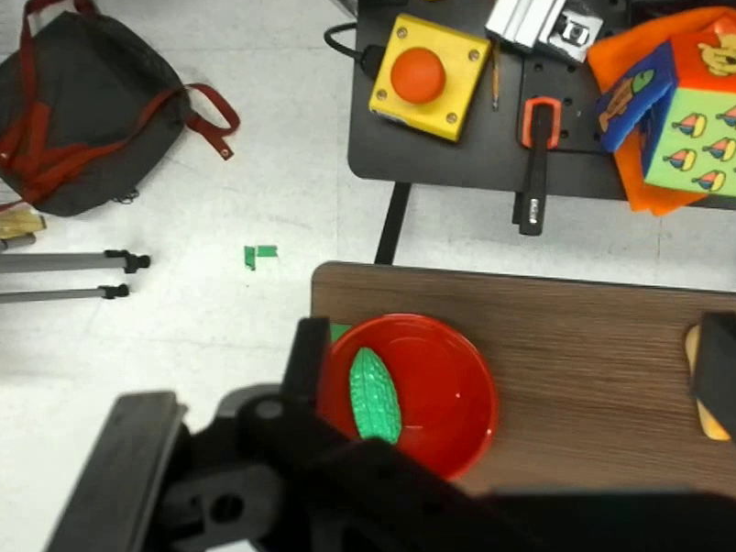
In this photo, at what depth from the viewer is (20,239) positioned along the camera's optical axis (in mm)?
1592

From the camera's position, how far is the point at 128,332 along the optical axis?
160.7 cm

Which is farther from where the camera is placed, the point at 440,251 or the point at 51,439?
the point at 51,439

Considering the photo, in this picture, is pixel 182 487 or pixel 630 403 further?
pixel 630 403

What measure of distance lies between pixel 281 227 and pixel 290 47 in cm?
37.3

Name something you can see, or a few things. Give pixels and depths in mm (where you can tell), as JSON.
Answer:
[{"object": "bread", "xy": [712, 426]}, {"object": "table", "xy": [580, 368], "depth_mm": 618}]

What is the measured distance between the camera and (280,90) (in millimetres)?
1401

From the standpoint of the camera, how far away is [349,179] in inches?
55.08

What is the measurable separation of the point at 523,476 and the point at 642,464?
0.110 metres

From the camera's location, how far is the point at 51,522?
1767 millimetres

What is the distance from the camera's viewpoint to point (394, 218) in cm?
125.2

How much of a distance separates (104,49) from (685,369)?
4.148 ft

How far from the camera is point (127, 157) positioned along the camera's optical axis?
1.445 meters

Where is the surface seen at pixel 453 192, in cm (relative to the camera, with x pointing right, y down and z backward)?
(17.3, -17.0, -135.5)

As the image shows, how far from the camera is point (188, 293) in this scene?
5.079 ft

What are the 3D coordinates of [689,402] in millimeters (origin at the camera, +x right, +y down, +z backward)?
(292, 114, -598)

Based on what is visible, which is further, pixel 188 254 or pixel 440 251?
pixel 188 254
